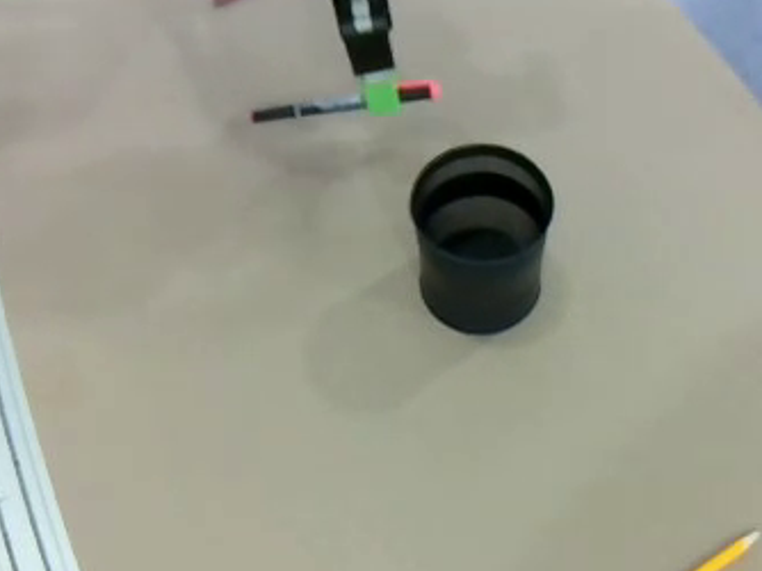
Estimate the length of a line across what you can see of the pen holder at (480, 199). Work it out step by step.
Real size ≈ 12.1 cm
Opposite edges: (482, 145), (482, 334)
Size in the image = 334 − 145 = 189 px
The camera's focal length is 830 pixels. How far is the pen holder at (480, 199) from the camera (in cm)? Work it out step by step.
Distance from the camera = focal length × real size / size in the image = 830 × 12.1 / 189 = 53.1 cm
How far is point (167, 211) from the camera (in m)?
0.587
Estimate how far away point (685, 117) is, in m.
0.603
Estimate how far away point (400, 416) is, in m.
0.527
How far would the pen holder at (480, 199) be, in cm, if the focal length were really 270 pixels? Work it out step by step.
Distance from the camera = focal length × real size / size in the image = 270 × 12.1 / 189 = 17.3 cm
